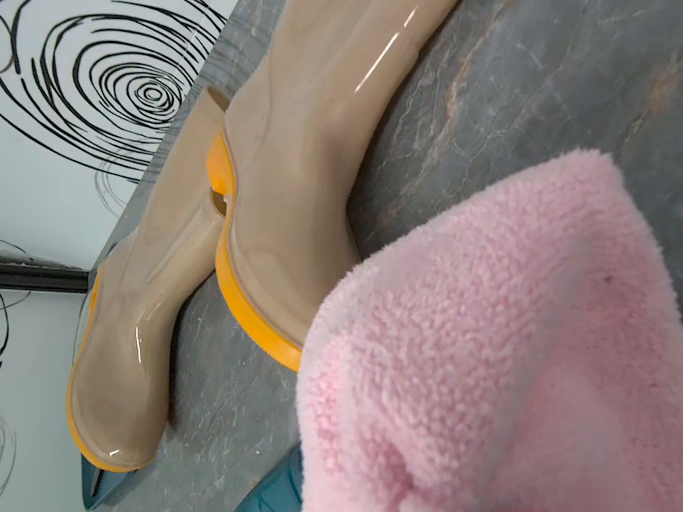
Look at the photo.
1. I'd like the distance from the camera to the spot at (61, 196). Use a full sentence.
Relative to the camera, the spot at (61, 196) sits at a depth of 796 millimetres.
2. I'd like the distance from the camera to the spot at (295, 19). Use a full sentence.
Relative to the camera, the spot at (295, 19) sits at a depth of 330 millimetres.
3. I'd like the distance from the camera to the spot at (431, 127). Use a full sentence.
Relative to the camera, the spot at (431, 127) sits at a depth of 264 millimetres.
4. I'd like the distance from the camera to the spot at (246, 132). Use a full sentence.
Relative to the camera, the spot at (246, 132) sits at a depth of 333 millimetres.
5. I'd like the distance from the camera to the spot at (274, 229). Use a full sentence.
Relative to the camera, the spot at (274, 229) sits at a depth of 253 millimetres.
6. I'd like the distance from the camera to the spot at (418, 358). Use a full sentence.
Relative to the camera, the spot at (418, 358) sits at a depth of 83 millimetres.
